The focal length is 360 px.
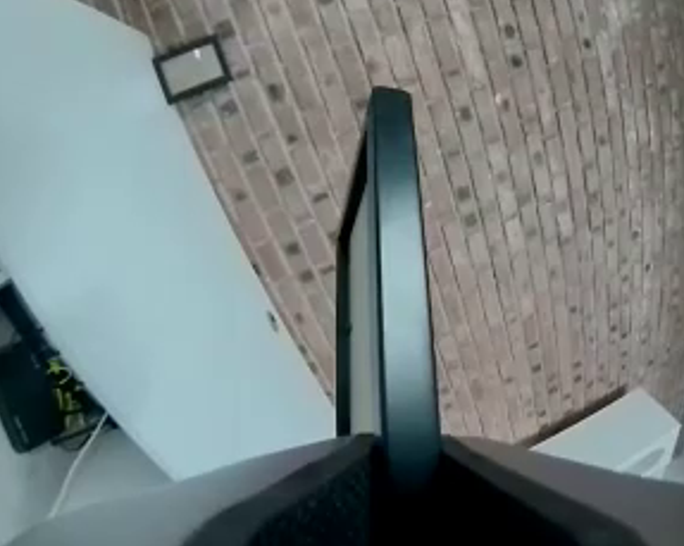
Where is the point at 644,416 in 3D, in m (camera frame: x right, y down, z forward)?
(1.218, 0.611, 1.121)

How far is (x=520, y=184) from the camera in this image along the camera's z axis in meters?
0.900

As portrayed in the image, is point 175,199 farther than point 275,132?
No

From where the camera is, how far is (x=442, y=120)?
0.822 m

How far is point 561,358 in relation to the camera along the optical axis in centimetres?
117.7

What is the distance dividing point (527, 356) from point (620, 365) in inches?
21.55

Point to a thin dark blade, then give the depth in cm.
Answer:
[387, 275], 11.3 cm

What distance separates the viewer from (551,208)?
3.067ft

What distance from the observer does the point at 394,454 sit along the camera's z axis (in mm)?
99

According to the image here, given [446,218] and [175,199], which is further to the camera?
[446,218]

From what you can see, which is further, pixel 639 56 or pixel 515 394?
pixel 515 394

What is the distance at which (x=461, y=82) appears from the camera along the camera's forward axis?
0.785m

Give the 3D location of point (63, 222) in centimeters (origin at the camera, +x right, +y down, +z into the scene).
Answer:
(-30.0, -5.1, 34.7)

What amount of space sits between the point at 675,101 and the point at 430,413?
4.628 ft

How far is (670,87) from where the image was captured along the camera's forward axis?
2.598 ft

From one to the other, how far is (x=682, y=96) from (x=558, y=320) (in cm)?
90.3

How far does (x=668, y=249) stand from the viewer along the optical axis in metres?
1.036

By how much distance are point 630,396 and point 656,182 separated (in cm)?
94.0
